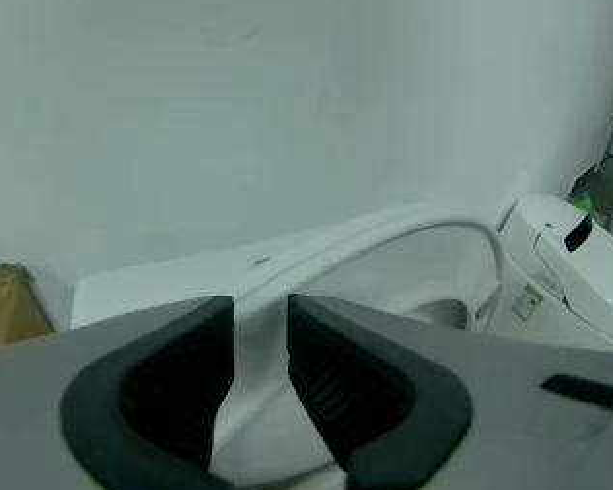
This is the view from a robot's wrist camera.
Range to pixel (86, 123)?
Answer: 21 centimetres
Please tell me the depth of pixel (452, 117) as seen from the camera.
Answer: 46 centimetres
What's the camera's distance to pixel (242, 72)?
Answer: 26 centimetres
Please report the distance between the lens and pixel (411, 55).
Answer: 35 centimetres
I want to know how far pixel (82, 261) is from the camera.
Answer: 30 centimetres
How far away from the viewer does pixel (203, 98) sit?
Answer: 26 centimetres
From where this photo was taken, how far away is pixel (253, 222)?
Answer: 38 centimetres
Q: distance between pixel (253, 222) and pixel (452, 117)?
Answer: 38 centimetres
